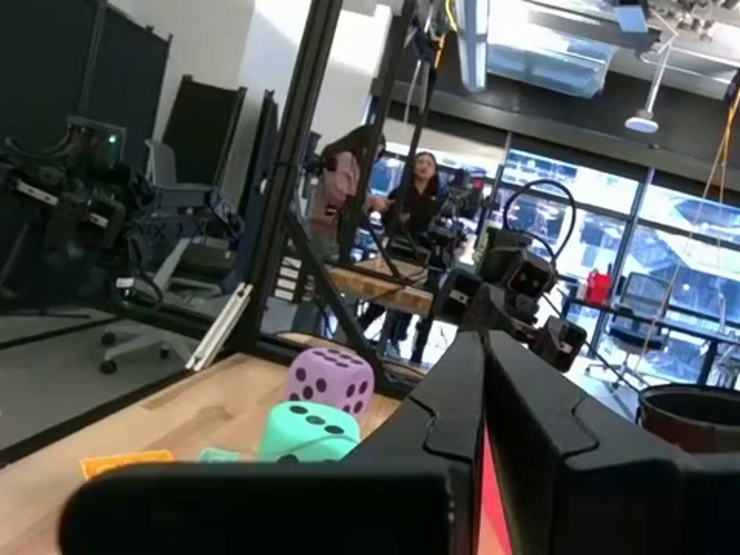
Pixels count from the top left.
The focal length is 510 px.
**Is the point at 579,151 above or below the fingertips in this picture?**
In the picture, the point at 579,151 is above the fingertips.

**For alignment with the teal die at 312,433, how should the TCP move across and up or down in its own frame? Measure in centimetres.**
In the gripper's own frame, pointing the fingers straight at the teal die at 312,433 calls for a shift of 12.1 cm left and 21.2 cm down.

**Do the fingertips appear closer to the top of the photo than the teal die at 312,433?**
Yes.

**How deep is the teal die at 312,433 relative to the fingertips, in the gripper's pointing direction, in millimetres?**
Along the tool axis, the teal die at 312,433 sits beyond the tool tip by 246 mm.

